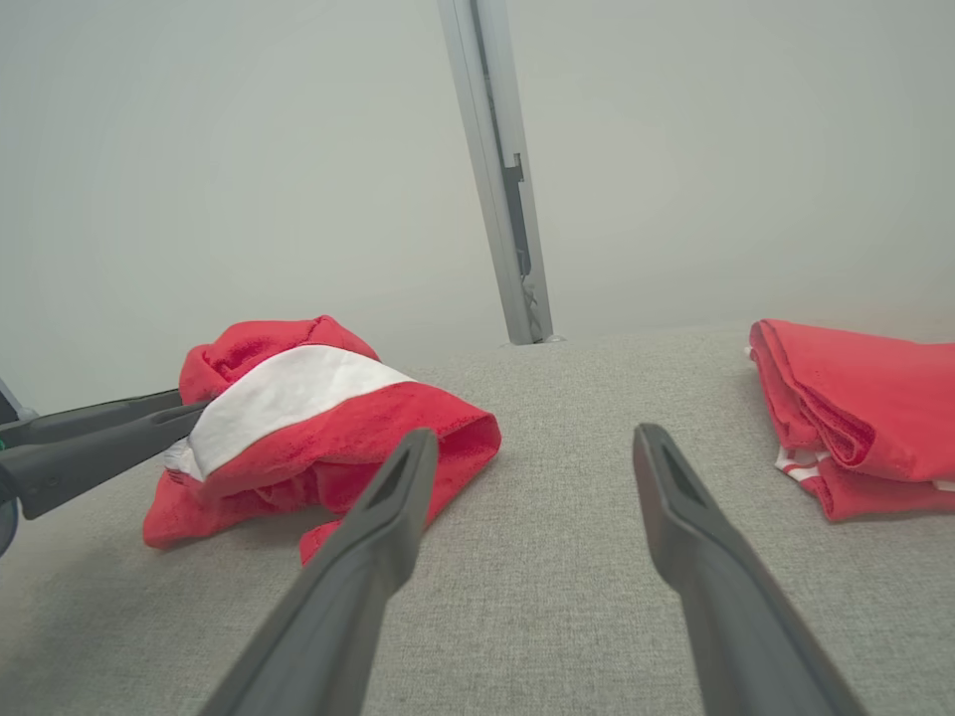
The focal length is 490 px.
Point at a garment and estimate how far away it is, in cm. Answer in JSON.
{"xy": [309, 416], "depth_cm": 22.4}
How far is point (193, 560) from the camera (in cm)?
25.8
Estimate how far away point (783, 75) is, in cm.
55.0
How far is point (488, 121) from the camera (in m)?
0.613
